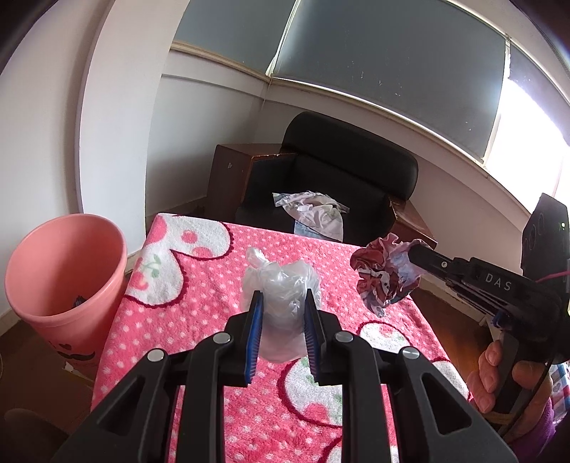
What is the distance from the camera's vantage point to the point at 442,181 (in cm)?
109.3

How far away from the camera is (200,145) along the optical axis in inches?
45.68

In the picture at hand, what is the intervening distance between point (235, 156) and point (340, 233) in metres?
0.509

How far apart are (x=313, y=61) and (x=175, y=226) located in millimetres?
1488

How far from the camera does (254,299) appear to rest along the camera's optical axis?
0.114 m

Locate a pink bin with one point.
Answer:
(67,281)

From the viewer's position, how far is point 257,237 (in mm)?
421

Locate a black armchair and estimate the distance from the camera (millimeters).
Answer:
(342, 185), 1149 millimeters

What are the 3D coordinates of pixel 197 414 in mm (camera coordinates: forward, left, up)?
(41, 23, -46)

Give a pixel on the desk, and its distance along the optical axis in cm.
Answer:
(199, 285), 28.9 cm

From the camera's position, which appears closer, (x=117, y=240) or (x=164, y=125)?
(x=117, y=240)

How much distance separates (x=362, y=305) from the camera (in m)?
0.361

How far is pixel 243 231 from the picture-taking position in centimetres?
41.8

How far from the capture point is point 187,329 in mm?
227

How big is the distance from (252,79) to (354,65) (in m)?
0.679

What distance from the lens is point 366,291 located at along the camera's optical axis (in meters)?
0.202

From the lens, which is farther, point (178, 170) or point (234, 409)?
point (178, 170)

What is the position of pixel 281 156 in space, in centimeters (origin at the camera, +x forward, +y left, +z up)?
(101.8, 0.9, 41.2)

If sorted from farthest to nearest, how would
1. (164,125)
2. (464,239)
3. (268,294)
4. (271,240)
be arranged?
(464,239) > (164,125) > (271,240) > (268,294)

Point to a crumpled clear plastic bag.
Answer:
(281,295)

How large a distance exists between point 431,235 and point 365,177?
572 mm
